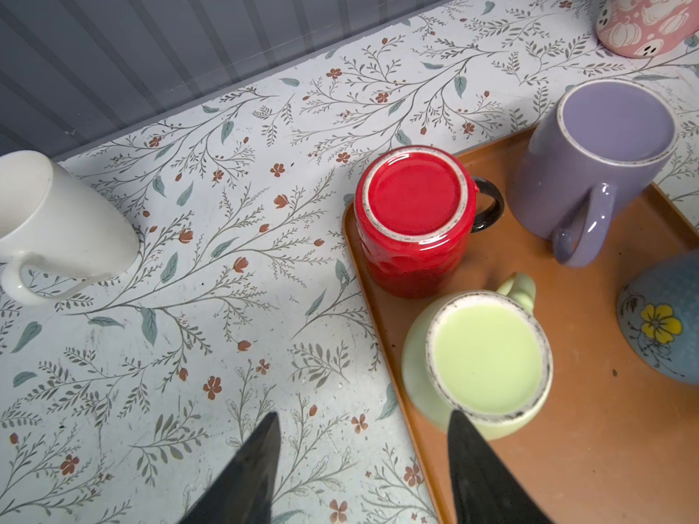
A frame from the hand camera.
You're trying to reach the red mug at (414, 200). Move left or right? Right.
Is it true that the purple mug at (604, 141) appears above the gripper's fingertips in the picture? Yes.
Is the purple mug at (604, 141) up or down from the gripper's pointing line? Up.
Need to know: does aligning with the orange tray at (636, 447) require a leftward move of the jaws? No.
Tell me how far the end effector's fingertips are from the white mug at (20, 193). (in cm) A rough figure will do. 35 cm.
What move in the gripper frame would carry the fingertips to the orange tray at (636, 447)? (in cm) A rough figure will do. Right by 19 cm, down by 11 cm, forward by 6 cm.
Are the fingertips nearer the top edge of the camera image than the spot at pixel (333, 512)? Yes.
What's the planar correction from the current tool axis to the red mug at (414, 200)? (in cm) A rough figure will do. Right by 4 cm, up by 3 cm.
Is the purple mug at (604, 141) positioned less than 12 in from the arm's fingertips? Yes.
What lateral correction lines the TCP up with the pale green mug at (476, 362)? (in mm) Right by 55 mm.
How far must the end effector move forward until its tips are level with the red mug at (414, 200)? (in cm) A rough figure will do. 13 cm.
